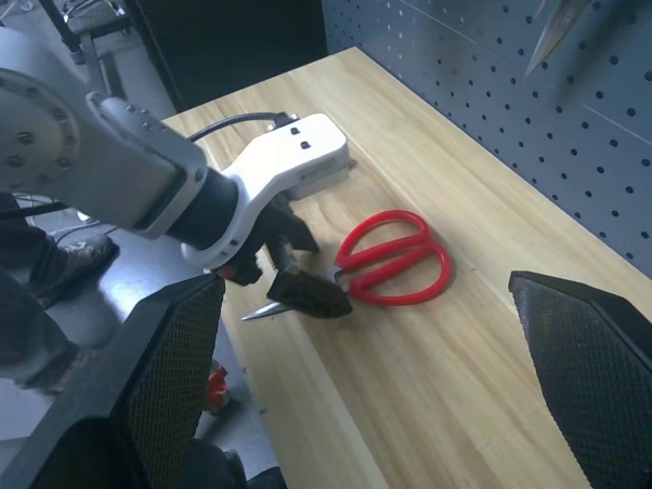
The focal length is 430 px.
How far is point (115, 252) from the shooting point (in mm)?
1329

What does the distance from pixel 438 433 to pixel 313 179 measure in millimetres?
171

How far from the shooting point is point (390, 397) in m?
0.28

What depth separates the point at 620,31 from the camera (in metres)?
0.24

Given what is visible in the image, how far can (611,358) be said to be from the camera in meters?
0.07

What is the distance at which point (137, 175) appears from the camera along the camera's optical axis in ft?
0.66

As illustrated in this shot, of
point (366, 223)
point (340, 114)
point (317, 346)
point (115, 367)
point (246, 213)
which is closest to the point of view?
point (115, 367)

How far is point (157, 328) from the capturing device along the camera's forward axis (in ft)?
0.24

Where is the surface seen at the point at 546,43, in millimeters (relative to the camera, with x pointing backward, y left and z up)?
(-279, -145, 133)

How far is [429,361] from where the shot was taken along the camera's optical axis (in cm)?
28.7

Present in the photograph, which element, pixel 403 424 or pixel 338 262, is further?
pixel 338 262

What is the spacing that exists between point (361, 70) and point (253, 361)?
393mm

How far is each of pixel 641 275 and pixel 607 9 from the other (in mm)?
178

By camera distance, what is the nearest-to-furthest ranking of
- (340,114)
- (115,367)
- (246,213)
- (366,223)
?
(115,367)
(246,213)
(366,223)
(340,114)

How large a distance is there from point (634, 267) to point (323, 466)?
0.26m

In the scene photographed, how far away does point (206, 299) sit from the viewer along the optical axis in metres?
0.09

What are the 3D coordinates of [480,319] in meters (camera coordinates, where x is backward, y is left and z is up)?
(-0.300, -0.109, -0.053)

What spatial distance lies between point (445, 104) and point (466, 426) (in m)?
0.32

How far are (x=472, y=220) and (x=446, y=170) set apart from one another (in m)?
0.07

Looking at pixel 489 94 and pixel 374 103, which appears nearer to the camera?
pixel 489 94

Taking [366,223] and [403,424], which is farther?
[366,223]

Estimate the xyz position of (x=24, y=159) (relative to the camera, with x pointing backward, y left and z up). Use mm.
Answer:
(-170, 122, 34)

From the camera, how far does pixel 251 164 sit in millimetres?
246
